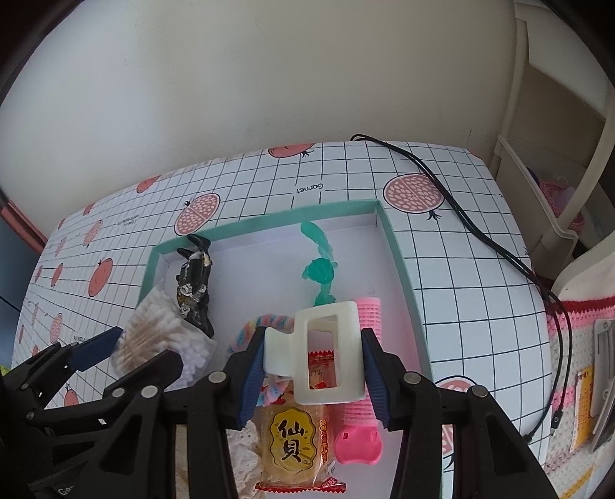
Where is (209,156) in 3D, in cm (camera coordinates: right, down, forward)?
(-20.8, -23.3, 40.6)

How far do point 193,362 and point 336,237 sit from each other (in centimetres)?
15.3

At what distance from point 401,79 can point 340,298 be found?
33.8 centimetres

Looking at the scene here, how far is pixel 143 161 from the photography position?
0.406 m

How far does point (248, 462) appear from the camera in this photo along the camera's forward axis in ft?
0.334

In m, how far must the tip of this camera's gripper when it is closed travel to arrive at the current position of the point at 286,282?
0.075

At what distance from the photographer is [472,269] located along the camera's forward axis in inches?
6.88

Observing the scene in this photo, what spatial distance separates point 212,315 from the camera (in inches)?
7.55

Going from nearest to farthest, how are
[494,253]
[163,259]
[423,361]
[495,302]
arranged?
[423,361] < [495,302] < [494,253] < [163,259]

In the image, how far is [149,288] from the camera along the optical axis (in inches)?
7.68

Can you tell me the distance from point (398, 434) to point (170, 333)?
0.162 meters

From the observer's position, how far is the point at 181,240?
20.7cm

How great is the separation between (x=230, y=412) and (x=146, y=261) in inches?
10.51

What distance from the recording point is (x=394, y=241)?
0.166 m

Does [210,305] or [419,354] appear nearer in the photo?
[419,354]

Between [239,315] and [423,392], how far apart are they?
0.156 meters

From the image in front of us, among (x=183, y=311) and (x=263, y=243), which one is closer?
(x=183, y=311)

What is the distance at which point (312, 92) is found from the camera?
11.53 inches

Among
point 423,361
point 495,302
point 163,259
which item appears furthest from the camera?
point 163,259

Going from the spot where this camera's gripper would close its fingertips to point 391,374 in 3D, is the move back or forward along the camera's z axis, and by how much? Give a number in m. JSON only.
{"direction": "back", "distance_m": 0.049}

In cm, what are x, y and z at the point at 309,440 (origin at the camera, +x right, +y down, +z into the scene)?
(-0.1, 9.8, 11.1)

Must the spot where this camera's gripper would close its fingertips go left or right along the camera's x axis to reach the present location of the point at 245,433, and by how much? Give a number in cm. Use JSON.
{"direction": "left", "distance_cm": 4.0}

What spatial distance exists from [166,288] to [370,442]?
23.2cm

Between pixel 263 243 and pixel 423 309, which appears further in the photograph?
pixel 263 243

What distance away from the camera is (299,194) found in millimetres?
251

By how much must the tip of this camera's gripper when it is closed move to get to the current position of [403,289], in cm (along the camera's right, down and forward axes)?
(6.3, -2.3, 2.8)

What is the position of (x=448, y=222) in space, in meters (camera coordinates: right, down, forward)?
(0.135, -0.048, 0.203)
